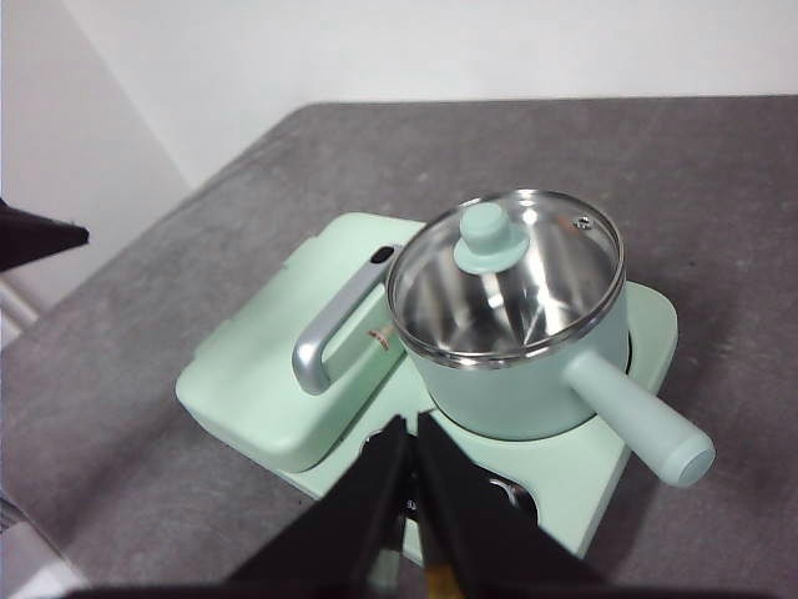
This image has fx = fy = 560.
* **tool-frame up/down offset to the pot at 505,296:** down by 5.3cm
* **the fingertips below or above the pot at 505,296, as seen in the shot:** below
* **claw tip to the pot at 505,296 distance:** 23.6cm
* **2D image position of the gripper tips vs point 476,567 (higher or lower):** higher
